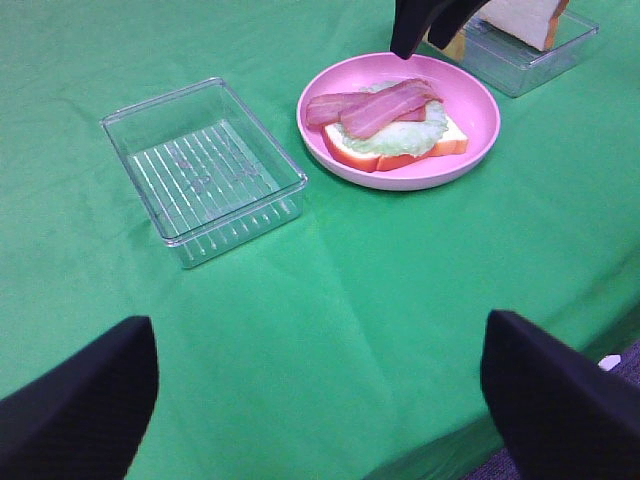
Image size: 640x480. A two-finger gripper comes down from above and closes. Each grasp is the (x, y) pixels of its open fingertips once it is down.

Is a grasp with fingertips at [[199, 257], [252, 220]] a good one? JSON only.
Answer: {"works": false, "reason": "too_narrow"}

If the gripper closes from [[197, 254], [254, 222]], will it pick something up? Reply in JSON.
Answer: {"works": false, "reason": "too_narrow"}

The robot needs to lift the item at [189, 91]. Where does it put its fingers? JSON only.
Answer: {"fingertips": [[243, 158], [286, 141]]}

